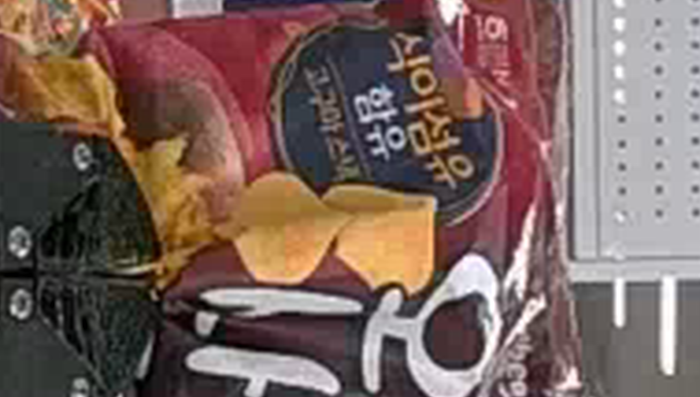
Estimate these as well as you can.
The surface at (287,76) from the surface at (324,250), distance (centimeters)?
4.6 centimeters
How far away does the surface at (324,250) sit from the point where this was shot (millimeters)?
192 millimeters
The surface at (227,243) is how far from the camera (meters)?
0.191 meters
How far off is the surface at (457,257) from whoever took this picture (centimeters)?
20.0 centimeters
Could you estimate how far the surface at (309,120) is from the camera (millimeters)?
204 millimeters
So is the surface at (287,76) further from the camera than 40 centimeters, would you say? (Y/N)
N
